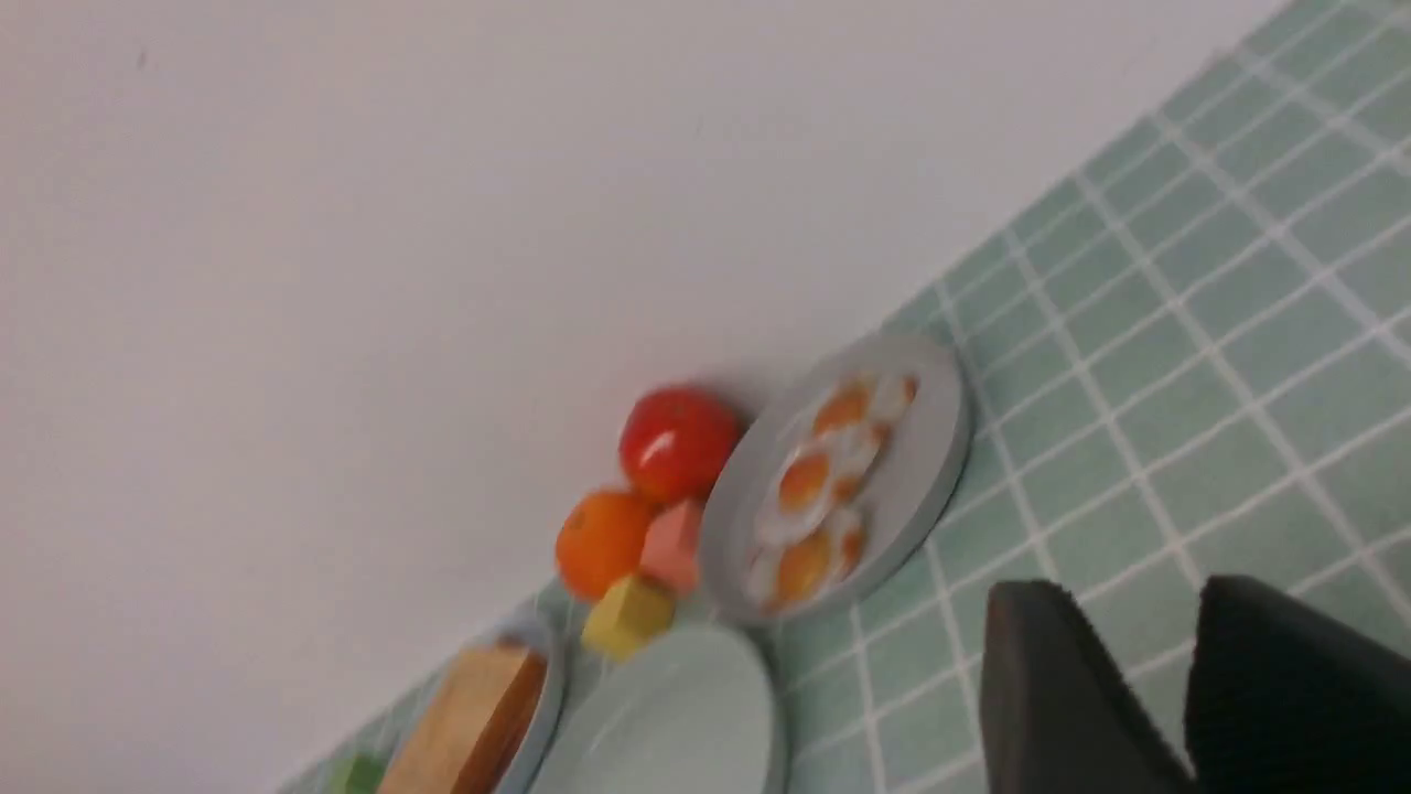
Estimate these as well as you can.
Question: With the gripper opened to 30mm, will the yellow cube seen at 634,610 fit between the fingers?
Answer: no

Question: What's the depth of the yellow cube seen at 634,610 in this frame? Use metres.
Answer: 0.590m

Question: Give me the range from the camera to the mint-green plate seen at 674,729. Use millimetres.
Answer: 528mm

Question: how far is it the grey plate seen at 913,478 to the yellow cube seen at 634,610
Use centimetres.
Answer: 19.2cm

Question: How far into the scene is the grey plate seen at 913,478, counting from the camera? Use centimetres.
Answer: 50.1cm

